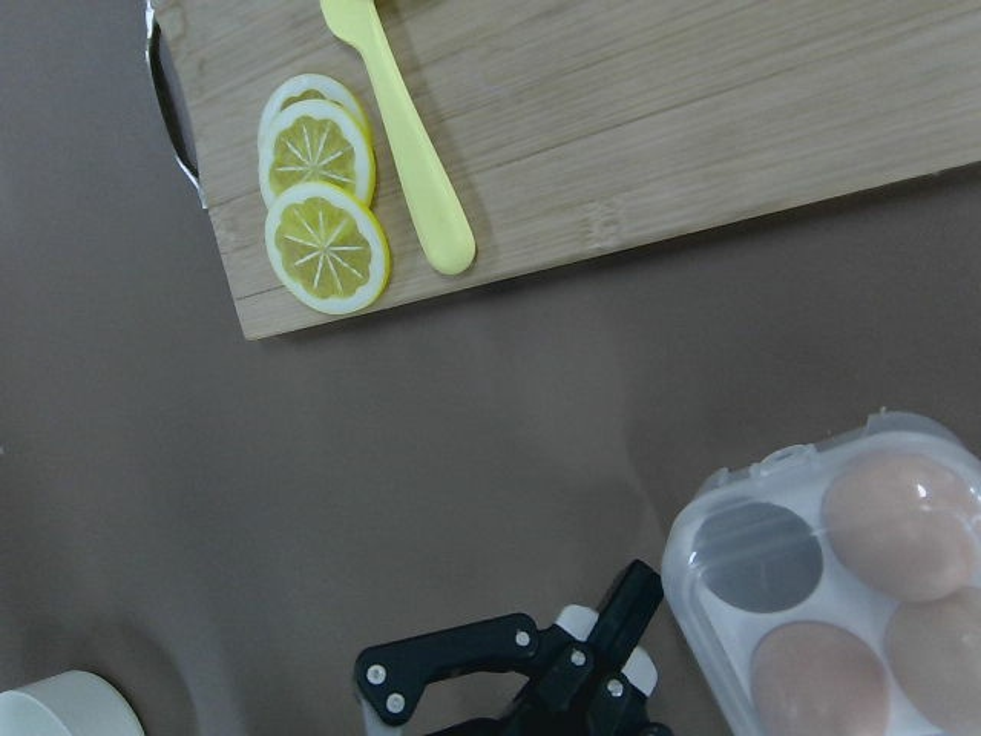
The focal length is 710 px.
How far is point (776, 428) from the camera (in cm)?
26.1
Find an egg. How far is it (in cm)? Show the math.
Pixel: (819, 678)
Edges: (751, 679), (886, 679)
Size in pixels = 886 − 751 = 135 px
Actual size ≈ 4.1 cm
Depth = focal length × actual size / size in pixels = 710 × 4.1 / 135 = 21.6 cm
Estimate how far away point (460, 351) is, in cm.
31.2
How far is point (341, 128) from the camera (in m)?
0.28
